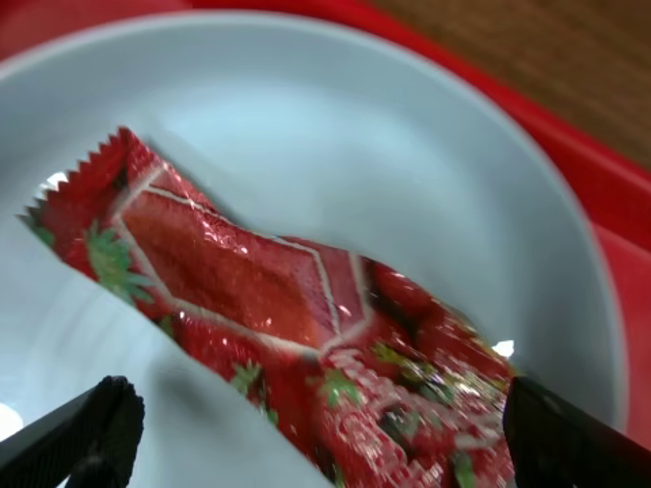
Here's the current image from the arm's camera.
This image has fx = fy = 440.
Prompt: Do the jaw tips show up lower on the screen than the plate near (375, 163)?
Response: Yes.

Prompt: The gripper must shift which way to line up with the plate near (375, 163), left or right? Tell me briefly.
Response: Right for the plate.

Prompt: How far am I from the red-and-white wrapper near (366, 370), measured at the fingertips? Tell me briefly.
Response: Roughly 2.0 centimetres.

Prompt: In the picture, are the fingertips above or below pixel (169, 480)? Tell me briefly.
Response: In the picture, the fingertips are above pixel (169, 480).

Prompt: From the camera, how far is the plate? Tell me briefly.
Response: Maybe 10.8 centimetres.

